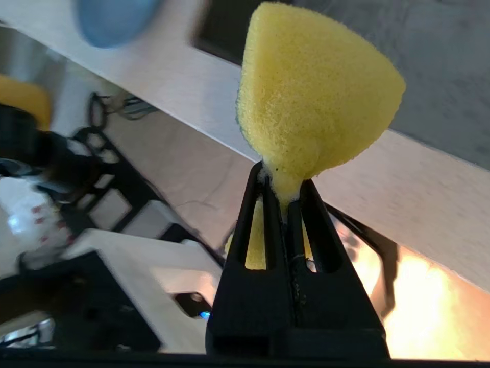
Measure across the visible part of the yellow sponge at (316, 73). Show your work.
Actual span ~ 5.2 cm
Endpoints: (242, 133), (362, 37)
Span in the image = sqrt((362 - 242)**2 + (133 - 37)**2) = 154 px
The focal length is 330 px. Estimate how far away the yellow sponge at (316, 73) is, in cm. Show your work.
Distance = focal length * actual span / span in the image = 330 * 5.2 / 154 = 11.1 cm
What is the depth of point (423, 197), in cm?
32.8
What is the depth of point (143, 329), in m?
0.23
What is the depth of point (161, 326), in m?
0.24
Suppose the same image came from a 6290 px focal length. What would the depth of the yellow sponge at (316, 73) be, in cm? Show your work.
Distance = focal length * actual span / span in the image = 6290 * 5.2 / 154 = 212.4 cm
